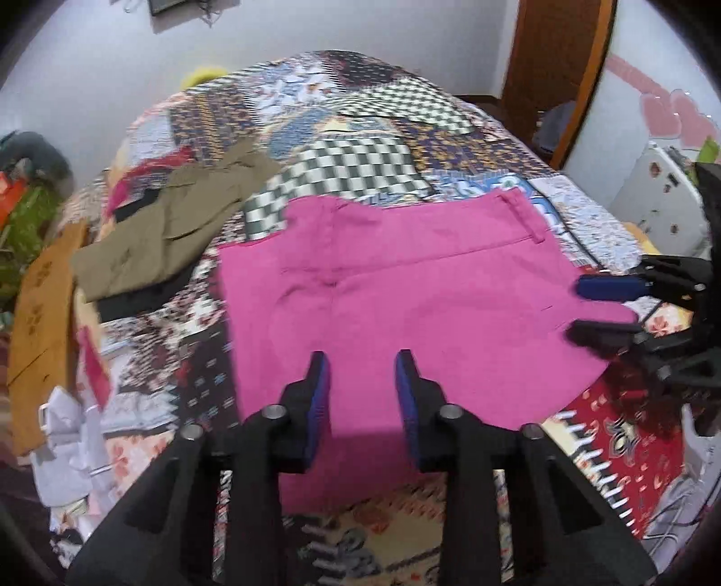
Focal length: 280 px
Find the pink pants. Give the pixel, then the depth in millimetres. x=406, y=293, 144 millimeters
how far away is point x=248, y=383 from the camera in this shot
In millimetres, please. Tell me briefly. 124 millimeters, roughly.
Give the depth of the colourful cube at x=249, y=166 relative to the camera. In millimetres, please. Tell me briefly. I'd need a view that shows the colourful cube, and this one doesn't.
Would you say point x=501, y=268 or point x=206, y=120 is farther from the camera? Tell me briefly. The farther one is point x=206, y=120.
